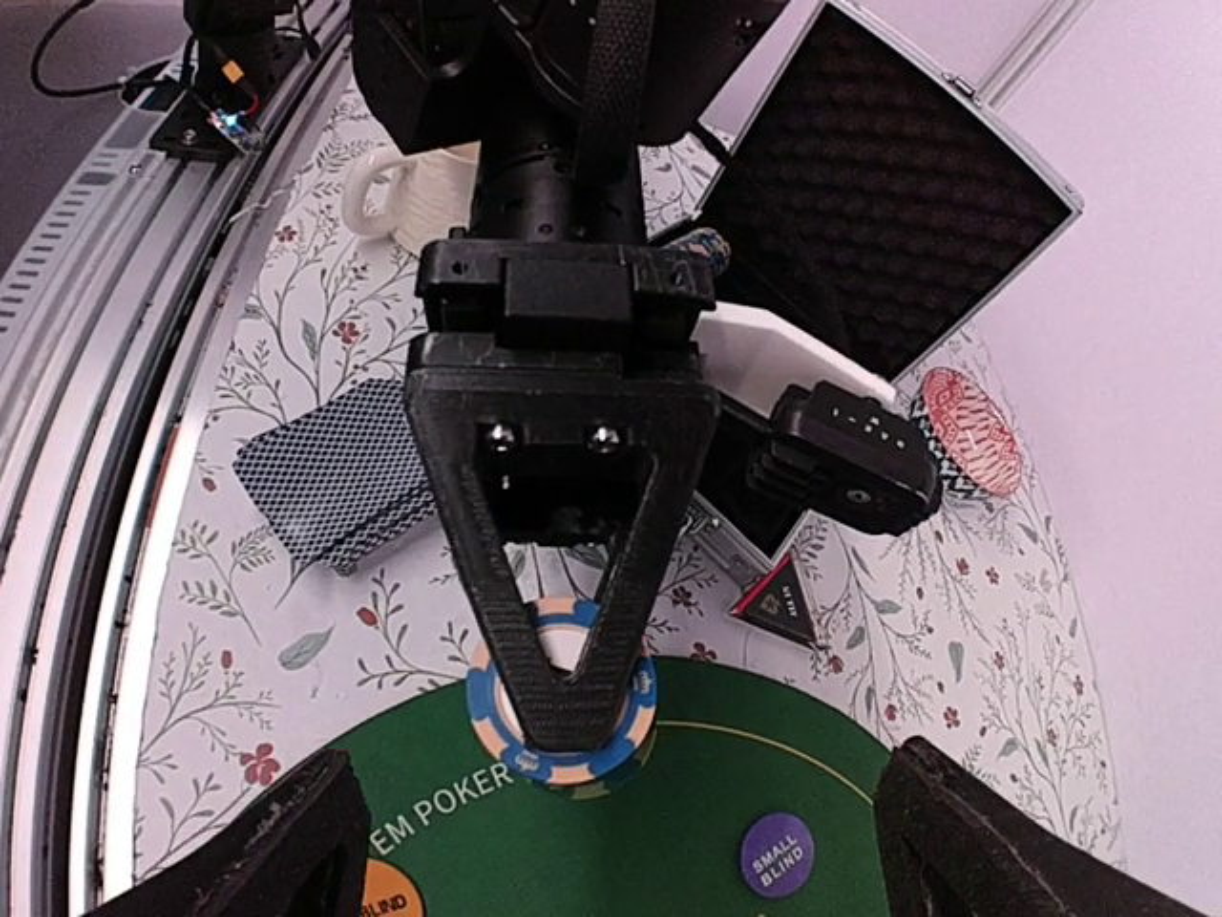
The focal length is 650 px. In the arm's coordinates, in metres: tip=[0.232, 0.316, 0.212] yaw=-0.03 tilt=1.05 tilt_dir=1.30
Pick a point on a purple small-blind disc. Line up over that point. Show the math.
Purple small-blind disc: pixel (778, 845)
Where the gripper would land: (561, 796)
Offset right in the picture: about 0.168 m
Offset up in the picture: about -0.023 m
Picture right, in the arm's axes = (cos(yaw), sin(yaw)) = (cos(-0.03), sin(-0.03)) = (1.000, -0.030)
Picture up, in the arm's axes = (-sin(yaw), cos(yaw)) = (0.030, 1.000)
Move = offset right * picture right + offset up * picture up = 0.168 * (1.000, -0.030) + (-0.023) * (0.030, 1.000) = (0.167, -0.028) m
Target = tip + move = (0.232, 0.316) + (0.167, -0.028) = (0.399, 0.288) m
Length of the move = sqrt(0.167^2 + (-0.028)^2) = 0.169 m
Lined up already (within 0.02 m)? 0.169 >= 0.02, so no
